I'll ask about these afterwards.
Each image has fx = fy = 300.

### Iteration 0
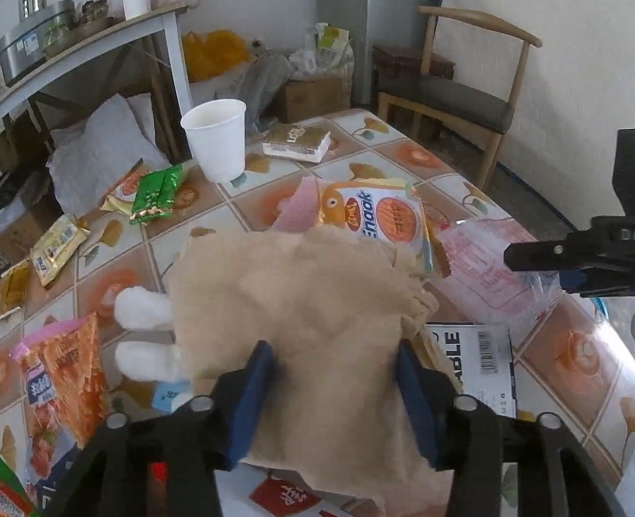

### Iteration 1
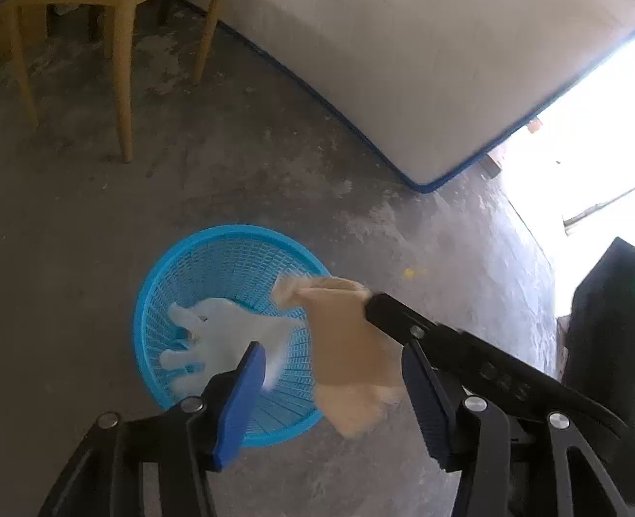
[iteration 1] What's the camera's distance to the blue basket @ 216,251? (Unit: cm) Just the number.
36.9

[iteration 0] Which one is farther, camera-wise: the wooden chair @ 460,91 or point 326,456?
wooden chair @ 460,91

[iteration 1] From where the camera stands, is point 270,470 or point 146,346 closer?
point 146,346

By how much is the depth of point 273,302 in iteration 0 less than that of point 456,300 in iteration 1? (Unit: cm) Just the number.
66.0

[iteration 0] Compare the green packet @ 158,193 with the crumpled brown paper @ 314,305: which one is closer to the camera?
crumpled brown paper

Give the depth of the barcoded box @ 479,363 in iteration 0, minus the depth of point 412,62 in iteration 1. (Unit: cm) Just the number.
-47.9

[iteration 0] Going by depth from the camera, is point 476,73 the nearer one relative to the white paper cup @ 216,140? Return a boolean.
false

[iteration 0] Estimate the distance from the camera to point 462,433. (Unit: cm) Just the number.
6.3

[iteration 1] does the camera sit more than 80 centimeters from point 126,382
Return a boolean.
false

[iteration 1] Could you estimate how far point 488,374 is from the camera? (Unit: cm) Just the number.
8.3

